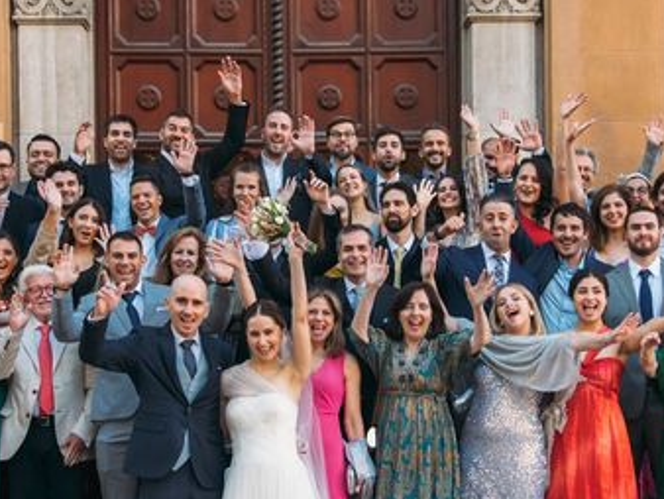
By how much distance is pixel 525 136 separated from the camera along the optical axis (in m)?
9.44

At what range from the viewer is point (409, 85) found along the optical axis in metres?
11.6

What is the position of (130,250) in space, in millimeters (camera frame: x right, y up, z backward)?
(-1007, -5, -7290)

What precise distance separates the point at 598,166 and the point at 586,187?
1222mm

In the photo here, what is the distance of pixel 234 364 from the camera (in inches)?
280

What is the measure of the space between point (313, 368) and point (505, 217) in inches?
56.2

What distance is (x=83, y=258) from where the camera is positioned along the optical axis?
7894mm

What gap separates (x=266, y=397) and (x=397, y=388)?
0.80 m

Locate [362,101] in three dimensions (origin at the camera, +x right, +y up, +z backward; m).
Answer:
(0.24, 1.16, -11.56)

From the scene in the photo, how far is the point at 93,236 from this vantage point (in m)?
7.90

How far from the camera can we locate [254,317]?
269 inches

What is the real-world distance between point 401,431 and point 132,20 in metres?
5.35

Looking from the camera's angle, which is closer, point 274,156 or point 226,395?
point 226,395

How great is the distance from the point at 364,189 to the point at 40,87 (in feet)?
11.1

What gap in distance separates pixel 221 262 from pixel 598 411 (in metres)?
2.05

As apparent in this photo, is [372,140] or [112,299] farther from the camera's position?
[372,140]

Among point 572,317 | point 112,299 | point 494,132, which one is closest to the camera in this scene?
point 112,299

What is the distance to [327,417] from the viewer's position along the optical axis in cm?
734

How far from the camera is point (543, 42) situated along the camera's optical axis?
11.1 meters

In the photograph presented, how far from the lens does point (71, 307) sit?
7162 millimetres

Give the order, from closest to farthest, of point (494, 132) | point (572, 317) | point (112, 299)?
point (112, 299)
point (572, 317)
point (494, 132)

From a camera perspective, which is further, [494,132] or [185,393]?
[494,132]

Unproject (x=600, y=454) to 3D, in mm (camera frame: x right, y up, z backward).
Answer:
(1342, -1029, -7346)
